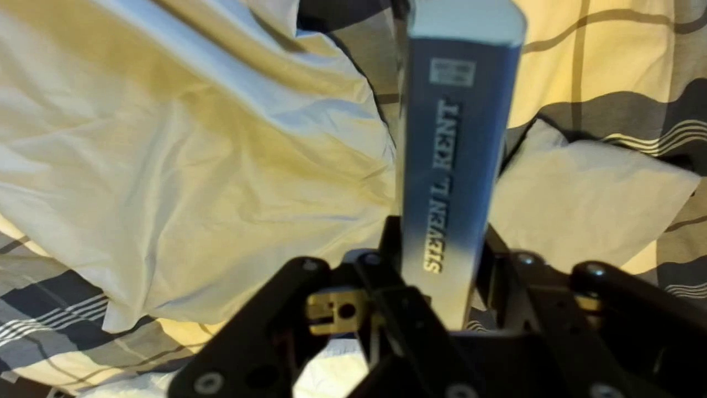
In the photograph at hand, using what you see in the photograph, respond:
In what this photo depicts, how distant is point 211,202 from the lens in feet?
1.60

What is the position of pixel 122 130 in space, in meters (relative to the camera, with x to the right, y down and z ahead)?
(-0.237, -0.071, 0.411)

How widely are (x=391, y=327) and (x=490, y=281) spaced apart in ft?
0.24

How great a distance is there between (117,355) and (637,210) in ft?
2.83

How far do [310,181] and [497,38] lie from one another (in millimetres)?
386

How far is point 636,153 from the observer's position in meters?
0.43

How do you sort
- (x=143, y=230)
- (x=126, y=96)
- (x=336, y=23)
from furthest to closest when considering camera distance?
1. (x=143, y=230)
2. (x=126, y=96)
3. (x=336, y=23)

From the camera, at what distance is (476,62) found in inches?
3.61

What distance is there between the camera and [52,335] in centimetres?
70.0

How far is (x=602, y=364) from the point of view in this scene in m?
0.08

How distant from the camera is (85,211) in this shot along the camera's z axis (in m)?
0.48

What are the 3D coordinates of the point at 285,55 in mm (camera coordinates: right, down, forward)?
(-59, -123, 343)

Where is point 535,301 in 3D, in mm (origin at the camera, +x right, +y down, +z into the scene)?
(45, 25, 101)

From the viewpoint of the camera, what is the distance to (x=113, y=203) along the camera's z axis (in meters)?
0.48

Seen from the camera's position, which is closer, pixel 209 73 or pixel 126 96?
pixel 209 73

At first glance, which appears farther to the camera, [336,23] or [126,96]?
[126,96]

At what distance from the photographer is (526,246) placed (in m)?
0.50

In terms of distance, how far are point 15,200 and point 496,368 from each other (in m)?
0.56

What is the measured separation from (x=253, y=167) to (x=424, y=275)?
1.127 feet

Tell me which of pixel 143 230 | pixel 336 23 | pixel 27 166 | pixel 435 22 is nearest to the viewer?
pixel 435 22

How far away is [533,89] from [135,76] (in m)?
0.37

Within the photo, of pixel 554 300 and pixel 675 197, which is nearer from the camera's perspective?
pixel 554 300

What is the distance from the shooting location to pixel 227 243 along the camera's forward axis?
537 millimetres
